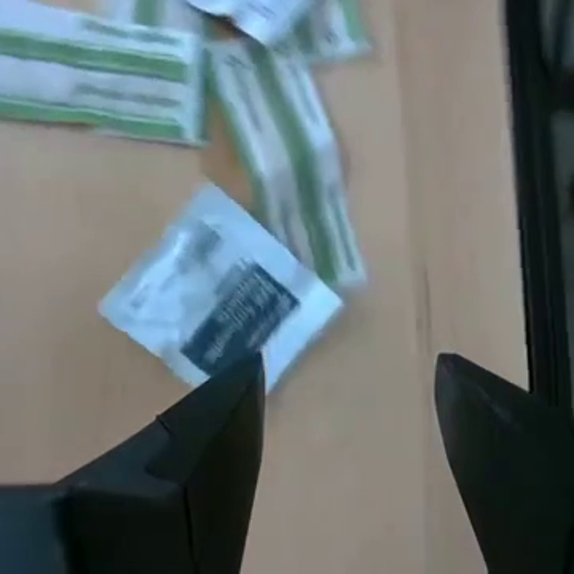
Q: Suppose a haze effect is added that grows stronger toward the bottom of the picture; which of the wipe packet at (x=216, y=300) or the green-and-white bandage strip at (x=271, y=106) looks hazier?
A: The wipe packet.
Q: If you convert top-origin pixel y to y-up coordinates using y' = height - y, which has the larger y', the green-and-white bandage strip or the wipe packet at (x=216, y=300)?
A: The green-and-white bandage strip.
